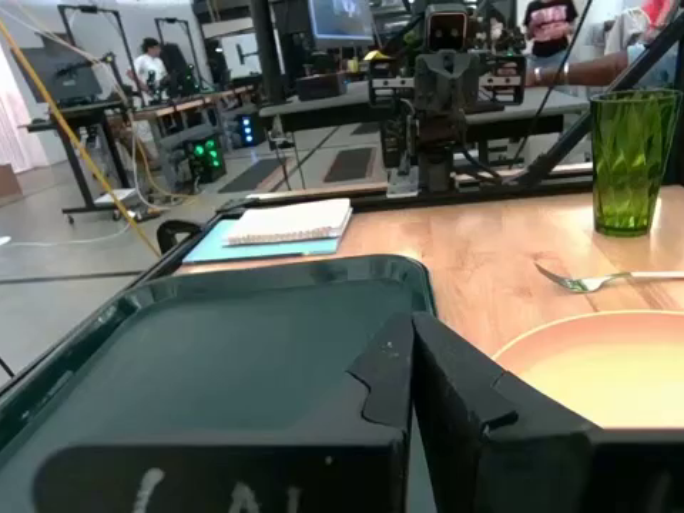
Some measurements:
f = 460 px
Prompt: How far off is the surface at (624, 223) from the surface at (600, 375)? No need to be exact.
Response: 271 mm

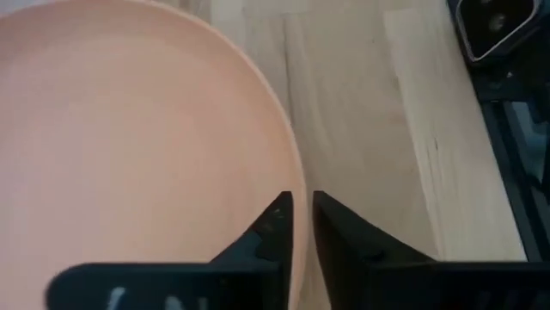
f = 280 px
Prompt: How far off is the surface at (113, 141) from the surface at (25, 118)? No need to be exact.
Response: 59 mm

